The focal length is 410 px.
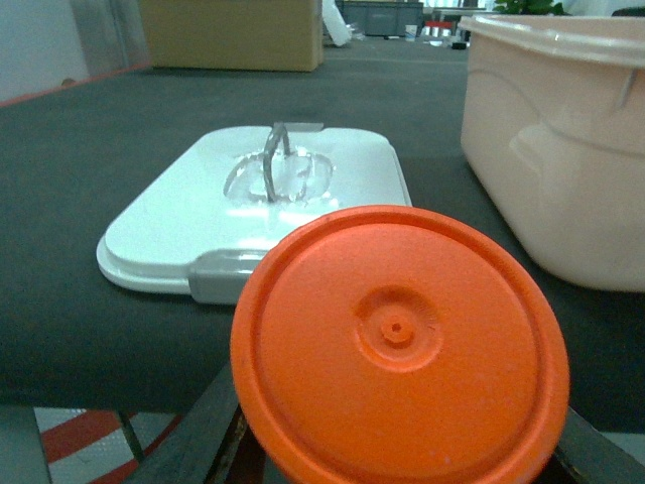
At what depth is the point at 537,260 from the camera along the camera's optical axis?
26.8 centimetres

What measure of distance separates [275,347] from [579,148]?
0.217 m

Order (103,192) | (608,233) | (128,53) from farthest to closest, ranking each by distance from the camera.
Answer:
1. (128,53)
2. (103,192)
3. (608,233)

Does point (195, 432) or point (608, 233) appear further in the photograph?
point (608, 233)

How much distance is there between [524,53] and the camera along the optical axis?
25.4 centimetres

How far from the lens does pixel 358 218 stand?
0.229ft

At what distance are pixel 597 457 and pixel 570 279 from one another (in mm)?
227

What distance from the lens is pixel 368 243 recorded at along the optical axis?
2.64 inches

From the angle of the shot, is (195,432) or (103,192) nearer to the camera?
(195,432)

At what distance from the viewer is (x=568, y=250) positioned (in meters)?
0.245

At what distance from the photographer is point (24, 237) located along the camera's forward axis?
1.059ft

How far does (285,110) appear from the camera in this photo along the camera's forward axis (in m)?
0.719

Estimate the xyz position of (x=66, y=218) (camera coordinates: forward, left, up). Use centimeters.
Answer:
(35.2, 23.1, 2.9)

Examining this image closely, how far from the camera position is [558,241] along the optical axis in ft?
0.807

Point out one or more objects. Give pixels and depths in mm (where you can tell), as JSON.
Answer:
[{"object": "brown carton", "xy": [234, 35]}, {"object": "box", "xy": [554, 140], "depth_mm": 227}, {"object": "orange round-topped capacitor", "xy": [397, 338], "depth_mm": 64}]

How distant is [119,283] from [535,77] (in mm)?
295

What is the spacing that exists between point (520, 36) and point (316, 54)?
3.470ft

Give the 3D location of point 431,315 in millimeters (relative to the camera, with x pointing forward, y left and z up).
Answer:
(64, -16, -10)
